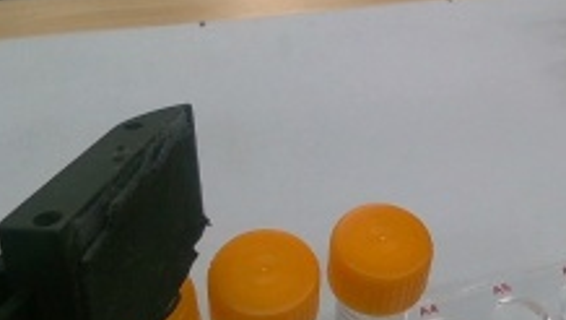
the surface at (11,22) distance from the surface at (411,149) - 32.5 cm
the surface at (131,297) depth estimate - 7.7 cm
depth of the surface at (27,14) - 46.6 cm
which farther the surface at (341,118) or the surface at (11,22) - The surface at (11,22)
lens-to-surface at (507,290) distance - 16.2 cm
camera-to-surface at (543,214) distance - 27.4 cm
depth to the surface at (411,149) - 31.3 cm
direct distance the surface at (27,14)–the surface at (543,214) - 40.6 cm
